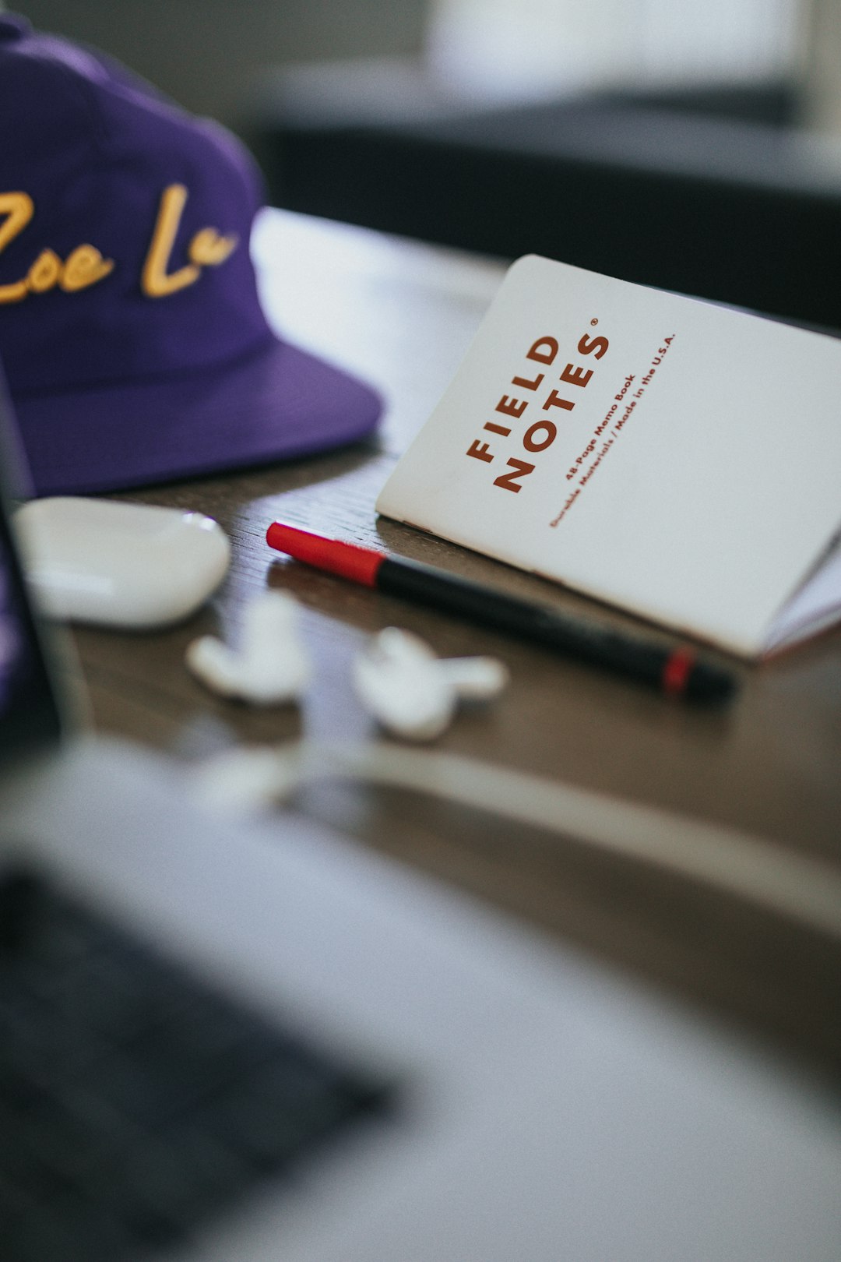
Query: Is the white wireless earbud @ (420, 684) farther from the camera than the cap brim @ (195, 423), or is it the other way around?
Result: The cap brim, I'd say.
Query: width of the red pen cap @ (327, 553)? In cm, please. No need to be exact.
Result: Maybe 1 centimetre.
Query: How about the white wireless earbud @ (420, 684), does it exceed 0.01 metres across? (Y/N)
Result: Y
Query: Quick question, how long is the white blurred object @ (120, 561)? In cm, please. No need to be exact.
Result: I'd guess 6 centimetres.
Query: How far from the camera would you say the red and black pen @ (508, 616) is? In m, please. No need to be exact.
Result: It's roughly 0.51 metres from the lens.
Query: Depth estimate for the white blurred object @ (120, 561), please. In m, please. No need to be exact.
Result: The depth is 0.50 metres.
